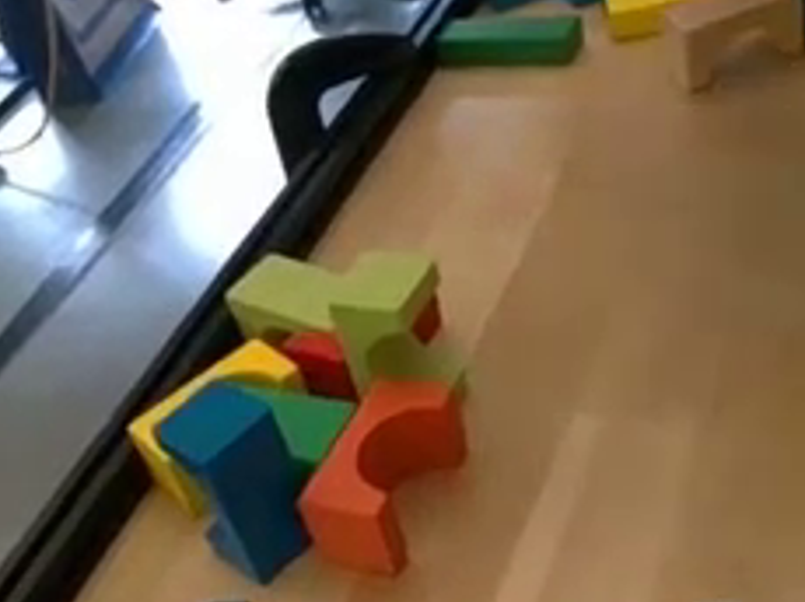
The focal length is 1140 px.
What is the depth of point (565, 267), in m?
0.460
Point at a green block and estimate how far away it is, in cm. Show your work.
Pixel: (488, 40)
Opposite edges: (439, 40), (579, 40)
Apparent size = 579 - 439 = 140 px
Real size ≈ 7.5 cm
Distance from the camera = focal length · real size / apparent size = 1140 · 7.5 / 140 = 61.1 cm
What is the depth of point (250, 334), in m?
0.461
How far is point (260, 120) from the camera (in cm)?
257.6
